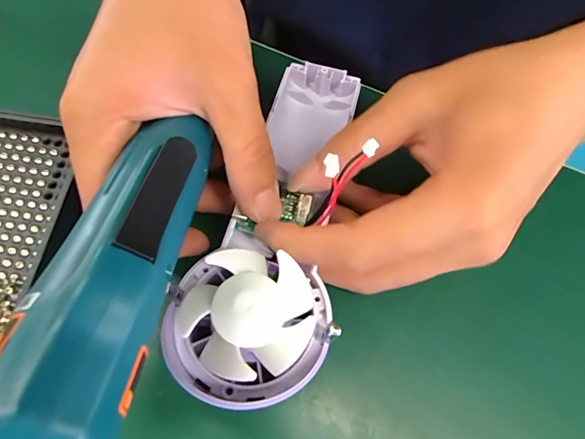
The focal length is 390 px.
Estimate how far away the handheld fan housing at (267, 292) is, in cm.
17.9
